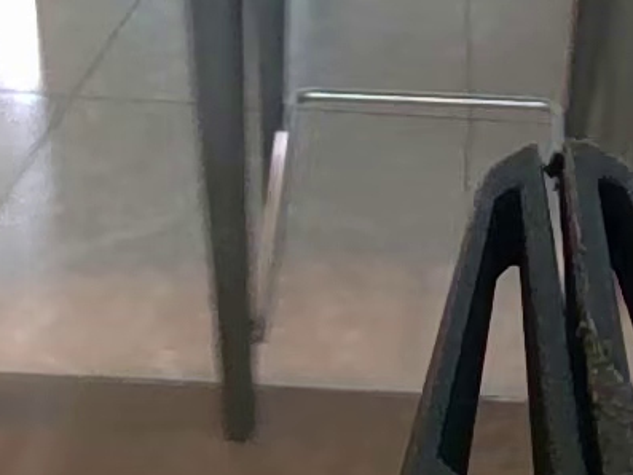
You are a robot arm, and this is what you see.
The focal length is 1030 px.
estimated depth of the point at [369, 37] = 181 cm
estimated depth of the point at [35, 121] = 157 cm
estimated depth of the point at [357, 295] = 123 cm
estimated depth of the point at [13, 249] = 132 cm
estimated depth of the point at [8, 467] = 104 cm
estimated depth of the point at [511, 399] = 109 cm
